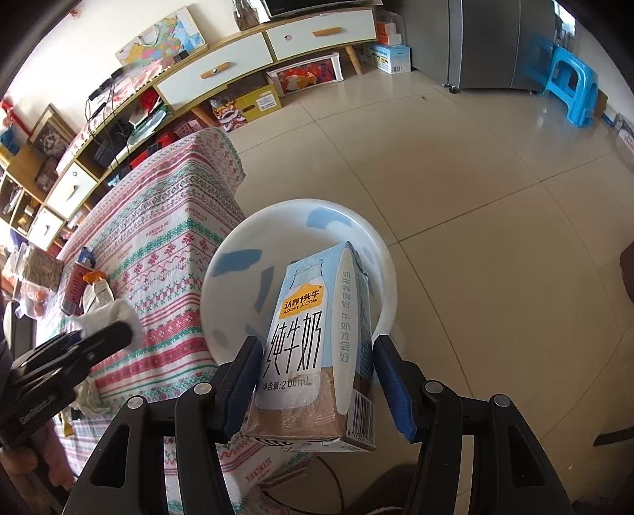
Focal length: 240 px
Measured from the camera, is the point at (x=375, y=168) farther than the white bin at (x=222, y=293)? (yes/no)
Answer:
Yes
Is the point at (x=324, y=153) nearer than 50cm to the camera or not? (yes/no)
Answer:
No
Tell me if the point at (x=224, y=288) is farther away than the point at (x=214, y=332). (yes/no)
Answer:
Yes
Check whether the distance from the camera to the point at (x=308, y=97) is below 50cm. (yes/no)
Answer:
No
How much distance lies between the white bin at (x=222, y=293) and the point at (x=308, y=97), point to point?
Answer:
100.9cm
When you look at this photo, can you tell me which of the two, the point at (x=240, y=424) or the point at (x=477, y=357), is positioned farther away from the camera that took it?
Answer:
The point at (x=477, y=357)
In the actual world, the point at (x=375, y=168) is how far from the point at (x=240, y=424)?
Answer:
68.3cm
